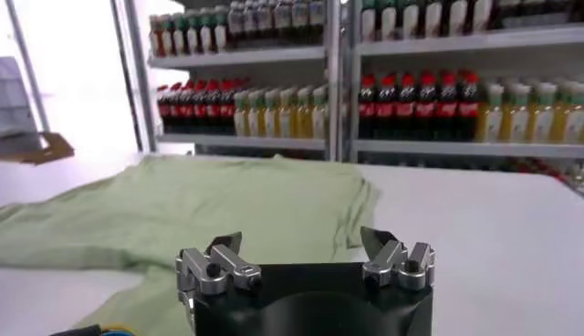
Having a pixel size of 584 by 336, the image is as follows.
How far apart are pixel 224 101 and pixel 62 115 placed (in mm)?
2541

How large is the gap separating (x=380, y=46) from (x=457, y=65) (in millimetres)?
275

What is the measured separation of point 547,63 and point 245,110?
0.848 metres

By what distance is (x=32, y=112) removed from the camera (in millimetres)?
2567

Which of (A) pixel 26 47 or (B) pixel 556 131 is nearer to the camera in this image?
(B) pixel 556 131

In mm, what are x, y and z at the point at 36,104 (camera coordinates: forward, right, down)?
(2542, -2224, -556)

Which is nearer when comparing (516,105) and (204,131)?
(516,105)

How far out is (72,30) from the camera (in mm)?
2359

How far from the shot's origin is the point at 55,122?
2.675 meters

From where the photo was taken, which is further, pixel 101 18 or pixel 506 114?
pixel 101 18

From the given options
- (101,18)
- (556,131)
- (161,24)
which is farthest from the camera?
(101,18)

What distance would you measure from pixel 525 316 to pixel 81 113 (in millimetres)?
3224

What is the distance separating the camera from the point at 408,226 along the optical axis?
35.8cm

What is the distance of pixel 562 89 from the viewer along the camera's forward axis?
724 mm

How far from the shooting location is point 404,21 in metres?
0.736

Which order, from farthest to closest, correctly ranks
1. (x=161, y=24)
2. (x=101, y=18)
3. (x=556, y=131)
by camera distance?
(x=101, y=18) > (x=161, y=24) > (x=556, y=131)

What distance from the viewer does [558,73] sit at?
801 millimetres

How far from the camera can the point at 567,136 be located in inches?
27.81

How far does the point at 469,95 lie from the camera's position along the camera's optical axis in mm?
738

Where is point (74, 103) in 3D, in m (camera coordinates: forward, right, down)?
(2.611, -1.948, -0.579)

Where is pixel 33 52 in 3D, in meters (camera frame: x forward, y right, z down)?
(2.559, -2.259, -1.006)

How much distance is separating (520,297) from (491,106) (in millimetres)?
632

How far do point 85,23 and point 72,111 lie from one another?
791 mm
